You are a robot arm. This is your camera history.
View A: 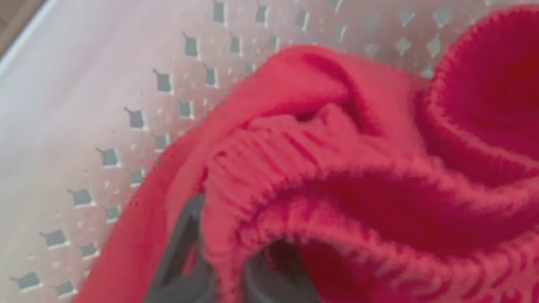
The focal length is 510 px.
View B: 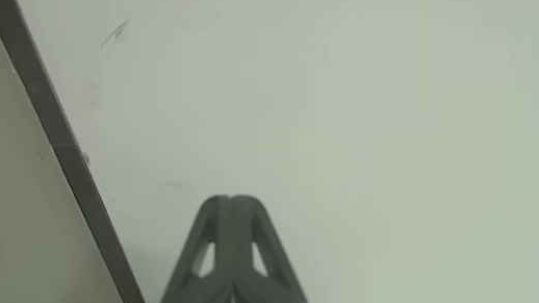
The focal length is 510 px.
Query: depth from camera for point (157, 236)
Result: roughly 88.2 centimeters
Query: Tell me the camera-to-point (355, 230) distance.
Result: roughly 83.7 centimeters
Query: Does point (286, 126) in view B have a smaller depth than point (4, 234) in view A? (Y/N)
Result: N
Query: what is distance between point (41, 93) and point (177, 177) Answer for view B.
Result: roughly 24.4 centimeters
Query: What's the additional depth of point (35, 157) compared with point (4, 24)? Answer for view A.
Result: roughly 2.0 centimeters
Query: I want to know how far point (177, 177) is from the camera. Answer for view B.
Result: roughly 81.3 centimeters
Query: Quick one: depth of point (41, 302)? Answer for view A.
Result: roughly 14.9 centimeters
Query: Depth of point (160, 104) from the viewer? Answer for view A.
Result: roughly 15.1 centimeters
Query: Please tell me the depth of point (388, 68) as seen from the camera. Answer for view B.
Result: roughly 69.2 centimeters
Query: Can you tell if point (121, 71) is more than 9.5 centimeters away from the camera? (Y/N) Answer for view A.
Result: Y
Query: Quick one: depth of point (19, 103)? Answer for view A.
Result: roughly 11.3 centimeters
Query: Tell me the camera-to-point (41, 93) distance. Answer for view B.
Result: roughly 74.7 centimeters
